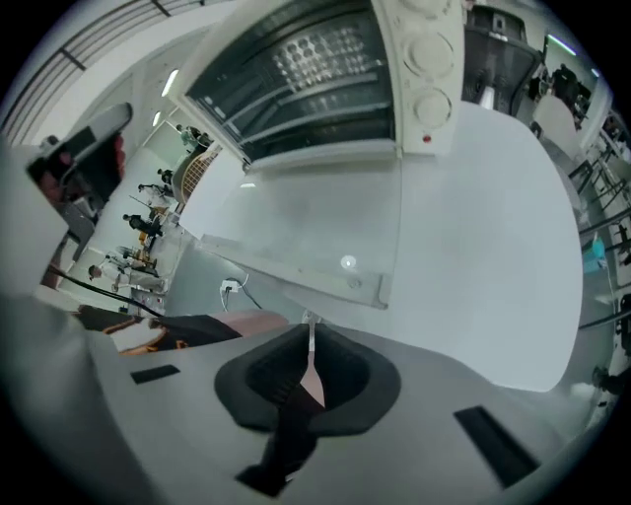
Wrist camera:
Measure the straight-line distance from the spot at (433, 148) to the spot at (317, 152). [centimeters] 17.9 cm
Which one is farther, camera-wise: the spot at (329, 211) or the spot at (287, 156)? The spot at (287, 156)
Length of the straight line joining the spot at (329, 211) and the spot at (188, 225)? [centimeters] 56.9 cm
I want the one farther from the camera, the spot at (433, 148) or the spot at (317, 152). The spot at (317, 152)
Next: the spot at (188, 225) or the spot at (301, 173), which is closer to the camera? The spot at (301, 173)
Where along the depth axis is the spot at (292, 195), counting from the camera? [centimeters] 25.8 cm
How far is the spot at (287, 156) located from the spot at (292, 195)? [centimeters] 8.6 cm
